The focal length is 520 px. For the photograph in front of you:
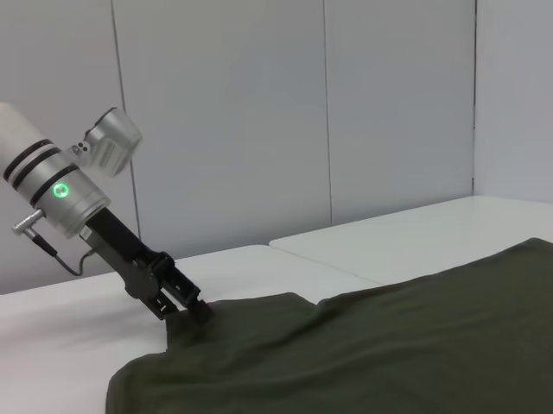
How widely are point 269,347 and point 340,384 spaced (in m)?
0.10

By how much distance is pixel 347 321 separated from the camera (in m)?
0.56

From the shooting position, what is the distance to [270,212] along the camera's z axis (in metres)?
1.02

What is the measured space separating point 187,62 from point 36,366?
56.5 centimetres

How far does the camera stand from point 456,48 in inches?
46.67

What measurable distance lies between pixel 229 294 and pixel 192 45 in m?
0.46

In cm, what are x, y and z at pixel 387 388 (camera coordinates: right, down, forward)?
(8.6, 14.6, 42.7)

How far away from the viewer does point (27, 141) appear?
0.54 m

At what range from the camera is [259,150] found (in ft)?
3.26

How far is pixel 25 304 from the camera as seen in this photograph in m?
0.71

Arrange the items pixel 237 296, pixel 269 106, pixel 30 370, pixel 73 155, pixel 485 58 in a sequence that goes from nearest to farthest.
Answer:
pixel 30 370 < pixel 73 155 < pixel 237 296 < pixel 269 106 < pixel 485 58

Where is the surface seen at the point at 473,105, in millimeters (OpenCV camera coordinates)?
(449, -241, 1233)

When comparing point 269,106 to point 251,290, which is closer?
point 251,290

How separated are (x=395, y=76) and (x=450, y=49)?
0.16 meters

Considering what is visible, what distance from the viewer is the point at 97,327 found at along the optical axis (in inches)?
24.13

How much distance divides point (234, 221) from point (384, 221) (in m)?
0.31

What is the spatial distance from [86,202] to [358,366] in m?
0.32

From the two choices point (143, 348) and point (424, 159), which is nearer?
point (143, 348)

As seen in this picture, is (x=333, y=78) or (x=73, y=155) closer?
(x=73, y=155)

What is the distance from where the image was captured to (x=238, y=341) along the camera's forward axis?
1.724 feet

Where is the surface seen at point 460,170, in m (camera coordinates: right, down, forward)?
(0.426, -0.091, 1.250)

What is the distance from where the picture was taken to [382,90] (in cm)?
111.0

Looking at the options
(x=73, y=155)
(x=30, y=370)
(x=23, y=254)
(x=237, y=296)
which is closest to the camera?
(x=30, y=370)
